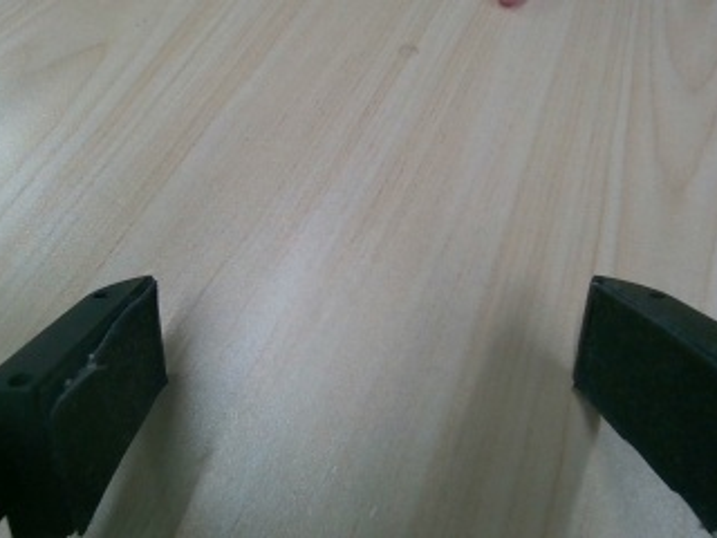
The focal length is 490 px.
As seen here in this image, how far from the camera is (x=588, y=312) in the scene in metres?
0.089

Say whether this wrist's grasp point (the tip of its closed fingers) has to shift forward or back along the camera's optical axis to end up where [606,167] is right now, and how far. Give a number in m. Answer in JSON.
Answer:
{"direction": "forward", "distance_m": 0.019}

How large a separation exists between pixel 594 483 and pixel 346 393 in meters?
0.050

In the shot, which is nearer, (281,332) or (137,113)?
(281,332)

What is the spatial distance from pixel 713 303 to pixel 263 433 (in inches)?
4.09

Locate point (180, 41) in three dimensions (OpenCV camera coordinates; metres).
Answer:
(-0.056, -0.071, 0.147)

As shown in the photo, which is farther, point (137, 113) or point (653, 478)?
point (137, 113)

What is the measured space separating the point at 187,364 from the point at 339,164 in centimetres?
6.3

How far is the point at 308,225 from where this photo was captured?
0.388 feet

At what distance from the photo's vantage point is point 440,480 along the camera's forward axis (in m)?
0.094

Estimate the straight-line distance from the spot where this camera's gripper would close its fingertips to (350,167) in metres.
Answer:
0.037

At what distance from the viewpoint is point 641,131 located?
0.140 metres

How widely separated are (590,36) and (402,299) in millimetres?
113

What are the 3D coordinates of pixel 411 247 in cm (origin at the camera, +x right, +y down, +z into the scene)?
(1.2, -0.5, 11.7)

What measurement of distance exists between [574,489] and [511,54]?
122mm

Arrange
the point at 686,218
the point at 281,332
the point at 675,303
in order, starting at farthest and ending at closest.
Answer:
1. the point at 686,218
2. the point at 281,332
3. the point at 675,303

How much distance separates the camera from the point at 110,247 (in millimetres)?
112

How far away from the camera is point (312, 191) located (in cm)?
12.3

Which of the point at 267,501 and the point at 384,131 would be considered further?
the point at 384,131

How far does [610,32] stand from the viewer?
161 millimetres

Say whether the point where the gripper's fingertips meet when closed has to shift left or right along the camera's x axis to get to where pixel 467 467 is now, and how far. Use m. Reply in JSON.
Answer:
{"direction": "right", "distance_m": 0.020}

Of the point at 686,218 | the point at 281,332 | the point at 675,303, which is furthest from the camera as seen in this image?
the point at 686,218

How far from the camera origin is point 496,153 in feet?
0.436

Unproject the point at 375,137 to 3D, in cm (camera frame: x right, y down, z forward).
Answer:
(0.4, -3.6, 13.3)

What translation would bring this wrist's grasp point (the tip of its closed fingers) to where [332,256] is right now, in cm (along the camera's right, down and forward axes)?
(-0.7, -1.0, 0.1)

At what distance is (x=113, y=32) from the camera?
0.484ft
